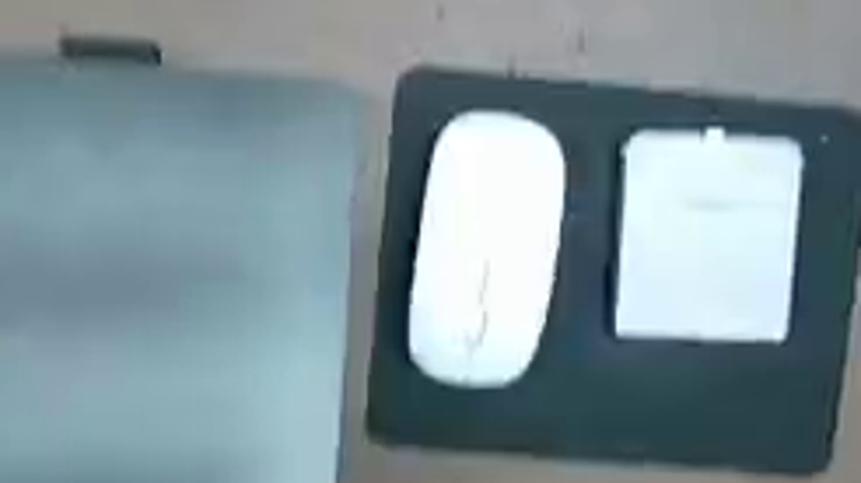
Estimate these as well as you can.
Does the width of the white oval mouse exceed 30 millimeters? Yes or no?
Yes

What would the white oval mouse measure tip to tip? No need to be exact.
115 millimeters

